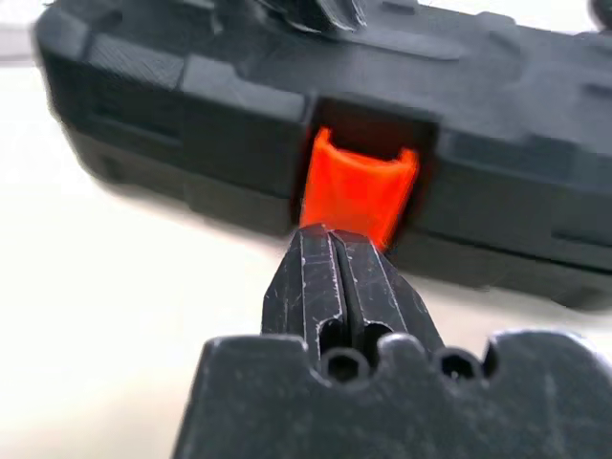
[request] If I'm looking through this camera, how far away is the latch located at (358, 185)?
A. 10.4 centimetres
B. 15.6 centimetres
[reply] A
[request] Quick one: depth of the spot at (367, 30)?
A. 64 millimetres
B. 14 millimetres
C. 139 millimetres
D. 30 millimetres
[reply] C
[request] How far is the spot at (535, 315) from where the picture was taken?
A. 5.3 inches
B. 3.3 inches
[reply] A
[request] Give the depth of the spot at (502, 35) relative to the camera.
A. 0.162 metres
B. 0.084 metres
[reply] A
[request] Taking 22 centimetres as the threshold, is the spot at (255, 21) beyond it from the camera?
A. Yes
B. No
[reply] B
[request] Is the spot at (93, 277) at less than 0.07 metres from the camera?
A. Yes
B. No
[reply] B
